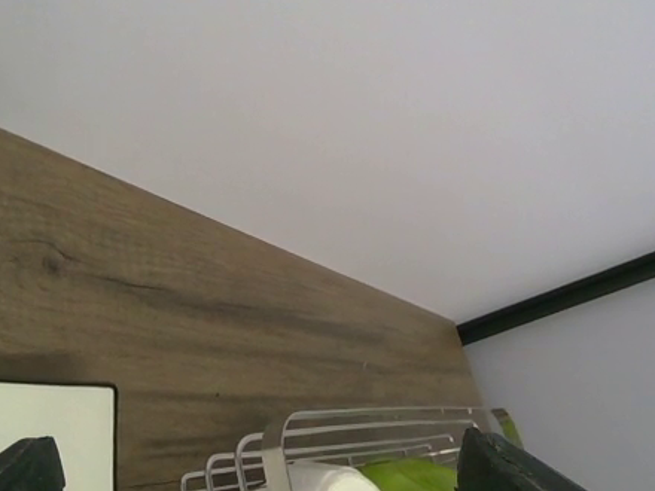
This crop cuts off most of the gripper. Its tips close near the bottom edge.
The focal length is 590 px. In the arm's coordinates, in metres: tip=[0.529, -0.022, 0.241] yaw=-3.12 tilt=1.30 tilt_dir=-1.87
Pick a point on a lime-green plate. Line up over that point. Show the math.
Lime-green plate: at (417, 487)
Where the gripper would land: below the picture
Gap right in the picture: about 0.359 m
Gap up in the picture: about 0.129 m
Picture right, in the arm's axes = (cos(yaw), sin(yaw)) = (cos(-3.12), sin(-3.12)) = (-1.000, -0.022)
Picture up, in the arm's axes = (-sin(yaw), cos(yaw)) = (0.022, -1.000)
Move = gap right * picture right + gap up * picture up = 0.359 * (-1.000, -0.022) + 0.129 * (0.022, -1.000) = (-0.356, -0.137) m
New position = tip + move = (0.529, -0.022) + (-0.356, -0.137) = (0.173, -0.159) m
Length of the move = sqrt((-0.356)^2 + (-0.137)^2) = 0.381 m
Lined up to begin with (within 0.02 m)? 0.381 >= 0.02, so no
